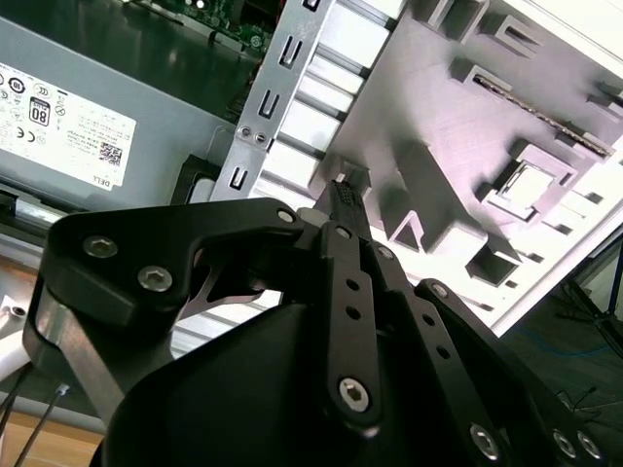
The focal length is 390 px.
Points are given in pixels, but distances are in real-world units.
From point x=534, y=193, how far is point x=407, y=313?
31.1 cm
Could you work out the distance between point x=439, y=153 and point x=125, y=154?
25.9 cm
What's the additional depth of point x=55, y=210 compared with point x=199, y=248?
10.6 cm
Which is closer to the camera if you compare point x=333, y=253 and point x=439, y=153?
point x=333, y=253
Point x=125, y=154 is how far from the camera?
18.7 cm
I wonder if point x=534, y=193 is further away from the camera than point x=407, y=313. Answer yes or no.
yes
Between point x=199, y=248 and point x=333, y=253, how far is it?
3.7 cm
